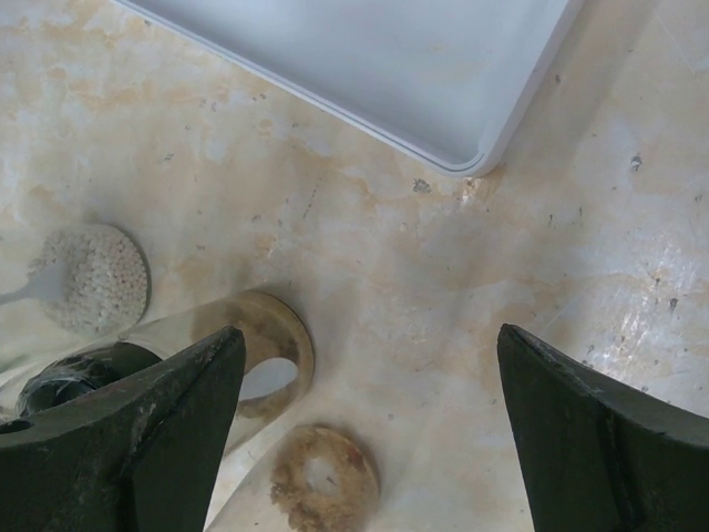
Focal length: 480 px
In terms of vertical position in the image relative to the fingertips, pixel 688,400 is further down.
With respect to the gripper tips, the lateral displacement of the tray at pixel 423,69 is 21 millimetres right.
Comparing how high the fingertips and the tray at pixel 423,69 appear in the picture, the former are lower.
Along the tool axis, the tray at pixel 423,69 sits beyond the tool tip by 113 millimetres.
